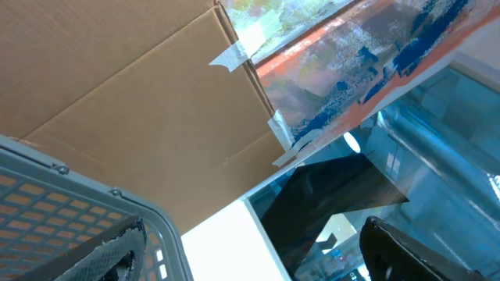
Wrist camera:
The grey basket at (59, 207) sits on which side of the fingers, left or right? Pretty sure it's left.
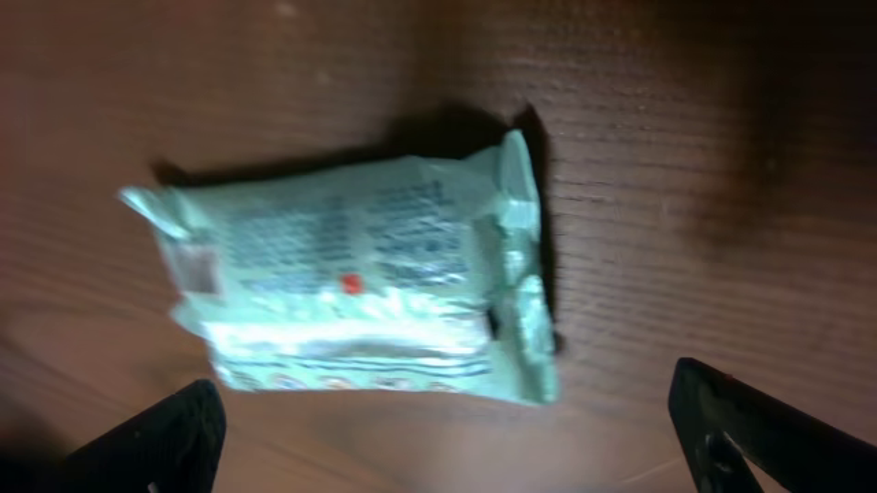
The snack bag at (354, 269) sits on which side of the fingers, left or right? Pretty sure it's left.
